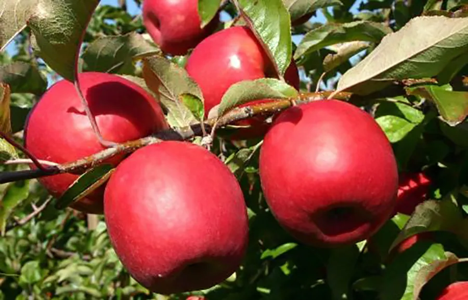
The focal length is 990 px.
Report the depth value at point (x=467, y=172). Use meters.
0.663 m
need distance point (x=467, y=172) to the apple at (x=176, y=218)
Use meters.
0.246 m
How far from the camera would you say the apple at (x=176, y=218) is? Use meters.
0.502 m
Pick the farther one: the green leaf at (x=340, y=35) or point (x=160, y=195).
The green leaf at (x=340, y=35)
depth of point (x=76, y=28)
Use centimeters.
53.4 cm
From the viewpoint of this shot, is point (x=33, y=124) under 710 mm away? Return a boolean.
True
